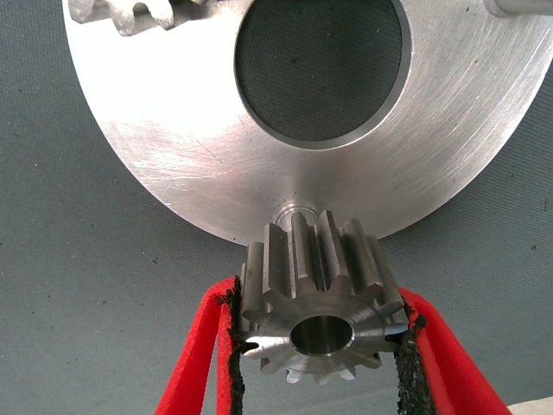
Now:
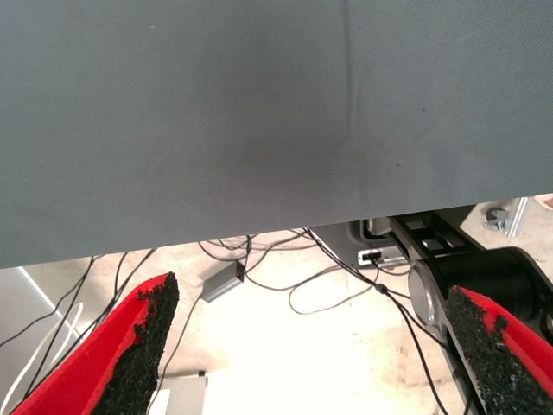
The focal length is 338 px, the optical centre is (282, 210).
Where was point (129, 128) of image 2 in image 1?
out of view
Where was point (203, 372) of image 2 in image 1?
out of view
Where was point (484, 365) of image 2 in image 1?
on the gripper
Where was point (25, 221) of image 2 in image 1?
out of view
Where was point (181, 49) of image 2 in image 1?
out of view
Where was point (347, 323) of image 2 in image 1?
hidden
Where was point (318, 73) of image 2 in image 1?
out of view
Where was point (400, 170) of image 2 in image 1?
out of view
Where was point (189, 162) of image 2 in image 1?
out of view
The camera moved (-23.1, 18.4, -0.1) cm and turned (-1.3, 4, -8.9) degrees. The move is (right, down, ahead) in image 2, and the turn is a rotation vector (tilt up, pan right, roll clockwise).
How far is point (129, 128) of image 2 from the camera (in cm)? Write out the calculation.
In image 1: out of view, so can't triangulate
Estimated depth ≈ 20.4 cm
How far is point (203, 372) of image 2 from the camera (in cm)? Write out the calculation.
In image 1: out of view, so can't triangulate
Estimated depth ≈ 196.1 cm
